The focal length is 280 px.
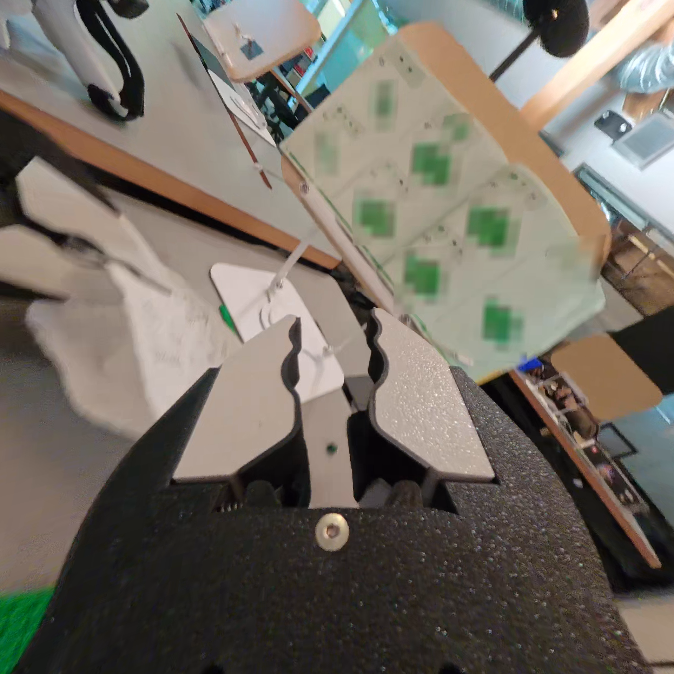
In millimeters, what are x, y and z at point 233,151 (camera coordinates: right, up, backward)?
(-211, 379, -578)

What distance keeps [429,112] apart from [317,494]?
43.3cm

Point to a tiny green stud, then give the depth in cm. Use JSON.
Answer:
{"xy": [331, 448], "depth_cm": 35.1}

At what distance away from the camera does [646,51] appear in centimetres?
205.2

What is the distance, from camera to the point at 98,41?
318mm

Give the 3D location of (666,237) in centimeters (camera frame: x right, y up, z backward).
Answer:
(312.4, 94.8, -268.4)

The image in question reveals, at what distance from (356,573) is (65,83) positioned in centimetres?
51.8

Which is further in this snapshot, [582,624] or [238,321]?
[238,321]

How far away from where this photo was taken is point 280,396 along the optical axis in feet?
0.269

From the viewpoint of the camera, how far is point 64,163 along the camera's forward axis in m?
0.152

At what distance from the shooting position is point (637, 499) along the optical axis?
1298 mm

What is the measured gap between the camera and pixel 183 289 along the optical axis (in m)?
0.219

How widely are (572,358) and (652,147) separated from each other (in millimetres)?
3037

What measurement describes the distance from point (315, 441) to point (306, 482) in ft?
0.184

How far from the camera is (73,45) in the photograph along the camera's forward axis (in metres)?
0.298

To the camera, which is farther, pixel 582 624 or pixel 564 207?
pixel 564 207

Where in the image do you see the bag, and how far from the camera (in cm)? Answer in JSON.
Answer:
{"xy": [138, 339], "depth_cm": 16.6}

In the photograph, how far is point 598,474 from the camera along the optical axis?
1402mm

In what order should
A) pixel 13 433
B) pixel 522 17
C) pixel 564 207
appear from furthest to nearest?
pixel 522 17
pixel 564 207
pixel 13 433
